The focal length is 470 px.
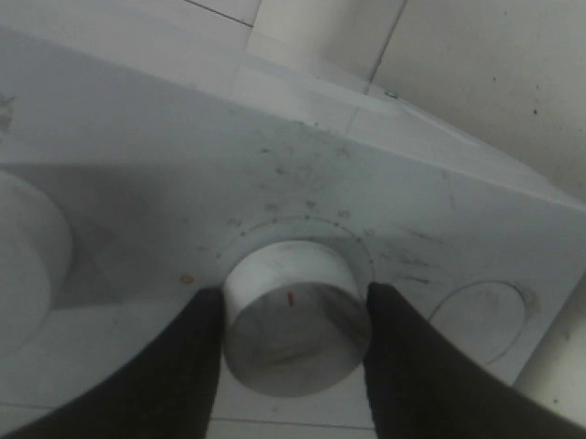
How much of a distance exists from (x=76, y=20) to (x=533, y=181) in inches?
5.93

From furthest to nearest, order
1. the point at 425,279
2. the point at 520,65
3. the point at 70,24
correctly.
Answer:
the point at 520,65 → the point at 425,279 → the point at 70,24

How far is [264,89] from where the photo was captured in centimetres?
13.1

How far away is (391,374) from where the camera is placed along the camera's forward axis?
0.10 m

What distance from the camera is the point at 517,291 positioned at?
5.81 inches

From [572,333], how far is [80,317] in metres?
0.16

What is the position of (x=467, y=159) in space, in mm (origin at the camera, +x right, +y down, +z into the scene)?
(57, -20, 153)

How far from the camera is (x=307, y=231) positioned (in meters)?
0.12

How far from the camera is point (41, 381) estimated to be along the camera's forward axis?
0.12m

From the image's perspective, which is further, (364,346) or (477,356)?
(477,356)

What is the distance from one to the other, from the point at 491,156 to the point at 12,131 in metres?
0.17

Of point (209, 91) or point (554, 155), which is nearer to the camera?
point (209, 91)

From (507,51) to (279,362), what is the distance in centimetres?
20.7

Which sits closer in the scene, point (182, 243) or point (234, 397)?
point (182, 243)

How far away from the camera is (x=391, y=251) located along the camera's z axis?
13.0 cm

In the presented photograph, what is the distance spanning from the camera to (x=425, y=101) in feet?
0.96

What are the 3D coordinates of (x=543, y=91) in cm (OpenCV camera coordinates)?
(11.1, -5.7, 20.8)

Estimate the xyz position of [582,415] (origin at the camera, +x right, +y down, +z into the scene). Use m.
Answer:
(0.096, 0.065, 0.160)

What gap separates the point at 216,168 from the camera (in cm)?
10.9

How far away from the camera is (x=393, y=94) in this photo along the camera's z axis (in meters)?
0.32

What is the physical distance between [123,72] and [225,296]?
0.06 m

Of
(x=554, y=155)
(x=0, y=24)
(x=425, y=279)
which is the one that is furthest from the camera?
(x=554, y=155)
